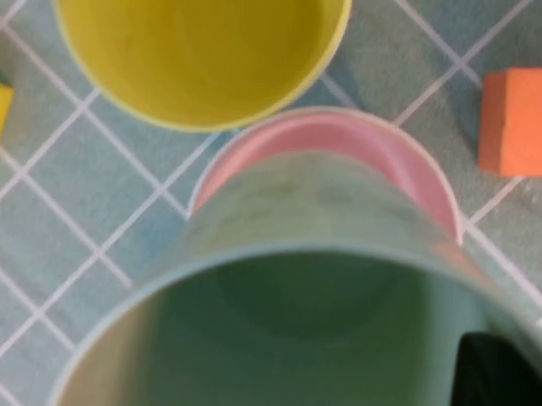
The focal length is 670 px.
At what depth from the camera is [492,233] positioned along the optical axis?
0.274 meters

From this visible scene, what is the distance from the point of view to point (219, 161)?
210mm

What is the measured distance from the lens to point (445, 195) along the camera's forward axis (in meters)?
0.204

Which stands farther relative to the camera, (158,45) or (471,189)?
(471,189)

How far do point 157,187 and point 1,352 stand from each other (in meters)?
0.107

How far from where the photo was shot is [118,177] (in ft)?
0.947

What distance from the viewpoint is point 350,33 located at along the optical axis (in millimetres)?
270

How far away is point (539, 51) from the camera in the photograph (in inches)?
10.37

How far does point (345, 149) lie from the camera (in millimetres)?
209

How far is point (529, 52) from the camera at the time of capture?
0.865 ft

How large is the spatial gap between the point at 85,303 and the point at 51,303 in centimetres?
1.6

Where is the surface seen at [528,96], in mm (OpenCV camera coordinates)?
(90, -38, 241)

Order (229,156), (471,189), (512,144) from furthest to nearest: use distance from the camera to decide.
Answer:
(471,189)
(512,144)
(229,156)

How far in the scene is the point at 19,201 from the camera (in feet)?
0.967

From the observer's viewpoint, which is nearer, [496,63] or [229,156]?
[229,156]

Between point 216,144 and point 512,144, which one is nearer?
point 512,144

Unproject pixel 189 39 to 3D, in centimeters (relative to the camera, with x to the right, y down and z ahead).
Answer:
(-3.2, -6.5, 26.6)

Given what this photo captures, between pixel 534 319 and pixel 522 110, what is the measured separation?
89 millimetres

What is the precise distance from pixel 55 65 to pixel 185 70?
0.213 feet

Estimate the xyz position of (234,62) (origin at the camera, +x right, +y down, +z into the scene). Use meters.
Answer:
(-0.015, -0.056, 0.267)

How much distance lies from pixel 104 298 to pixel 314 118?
144 millimetres

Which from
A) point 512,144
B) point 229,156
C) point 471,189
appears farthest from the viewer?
point 471,189
